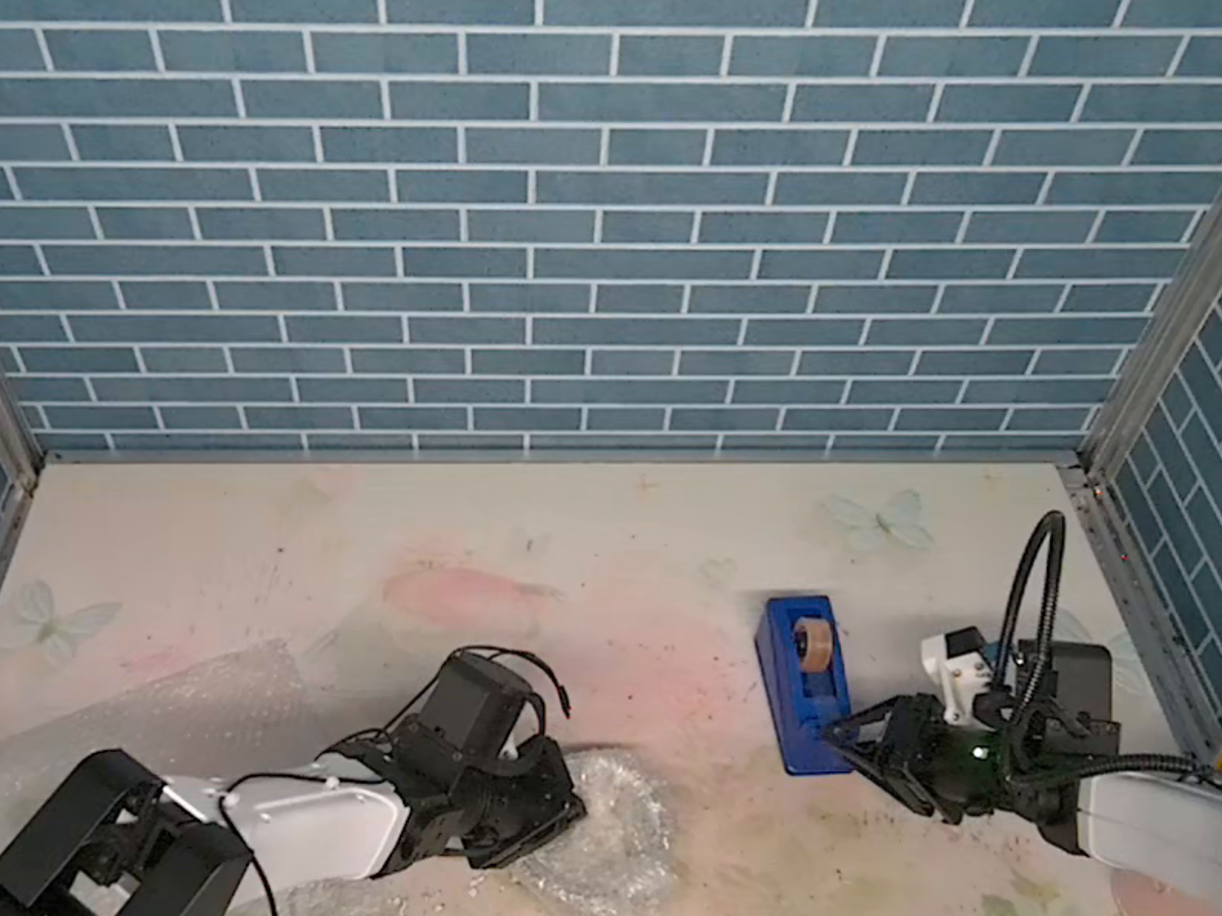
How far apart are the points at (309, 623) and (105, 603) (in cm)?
20.2
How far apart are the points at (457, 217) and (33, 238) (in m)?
0.399
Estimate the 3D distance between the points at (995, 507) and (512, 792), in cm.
68.9
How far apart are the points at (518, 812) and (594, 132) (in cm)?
58.1
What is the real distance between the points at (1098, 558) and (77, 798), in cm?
103.9
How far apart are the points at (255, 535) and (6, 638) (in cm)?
25.6
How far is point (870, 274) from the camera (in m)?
1.096
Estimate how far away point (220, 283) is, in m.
1.101
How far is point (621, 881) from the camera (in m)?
0.858
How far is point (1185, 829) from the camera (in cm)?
59.4
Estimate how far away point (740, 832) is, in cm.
96.7
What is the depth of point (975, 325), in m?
1.139
